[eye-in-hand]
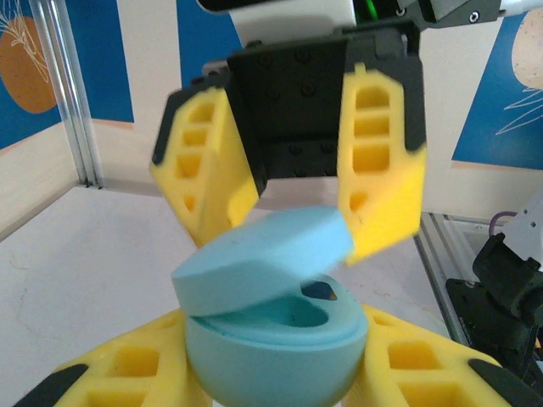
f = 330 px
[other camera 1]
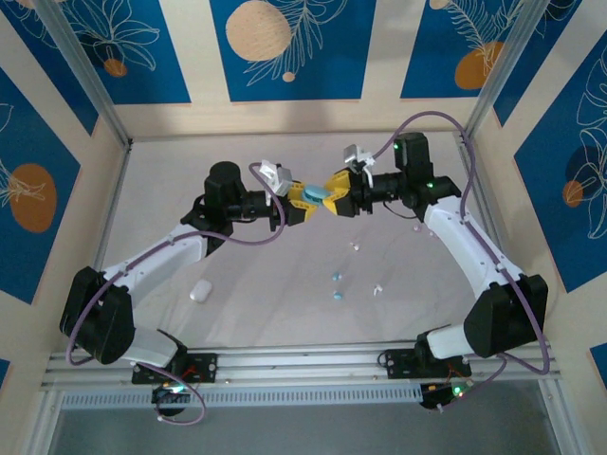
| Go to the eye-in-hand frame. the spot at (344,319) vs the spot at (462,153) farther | the spot at (462,153) |
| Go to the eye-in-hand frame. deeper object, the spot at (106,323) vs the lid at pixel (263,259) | the spot at (106,323) |
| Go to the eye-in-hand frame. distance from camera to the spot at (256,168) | 6.4 in |
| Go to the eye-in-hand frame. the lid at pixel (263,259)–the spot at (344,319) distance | 0.8 in |
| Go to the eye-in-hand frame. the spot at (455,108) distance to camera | 23.7 in |
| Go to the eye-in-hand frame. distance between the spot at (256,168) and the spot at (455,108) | 22.7 in |
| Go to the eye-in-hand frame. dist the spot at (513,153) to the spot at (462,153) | 3.6 in |
